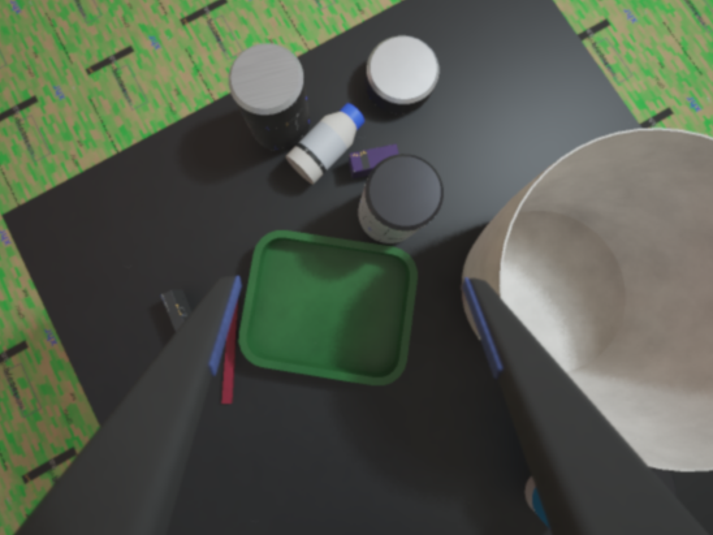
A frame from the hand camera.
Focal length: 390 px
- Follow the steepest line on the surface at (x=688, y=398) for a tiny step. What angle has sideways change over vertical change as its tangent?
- 8 deg
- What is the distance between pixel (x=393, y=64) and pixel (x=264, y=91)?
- 6.8 inches
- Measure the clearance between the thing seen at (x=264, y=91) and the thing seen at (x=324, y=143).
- 0.2 inches
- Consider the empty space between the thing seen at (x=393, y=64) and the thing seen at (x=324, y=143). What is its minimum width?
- 1.3 inches
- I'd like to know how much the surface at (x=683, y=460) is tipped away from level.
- 87 deg
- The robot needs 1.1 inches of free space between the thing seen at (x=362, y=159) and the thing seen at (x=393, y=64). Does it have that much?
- Yes
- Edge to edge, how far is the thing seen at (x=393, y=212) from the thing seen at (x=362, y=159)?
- 0.5 inches
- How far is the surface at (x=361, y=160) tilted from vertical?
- 90 deg
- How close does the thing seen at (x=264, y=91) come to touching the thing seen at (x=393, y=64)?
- 3.0 inches
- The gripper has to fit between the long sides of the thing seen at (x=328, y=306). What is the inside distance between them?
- 5.3 inches
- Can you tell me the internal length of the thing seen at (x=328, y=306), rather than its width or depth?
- 6.6 inches
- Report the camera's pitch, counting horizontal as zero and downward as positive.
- 86 deg
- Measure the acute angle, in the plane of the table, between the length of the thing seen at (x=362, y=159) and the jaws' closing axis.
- 12 deg
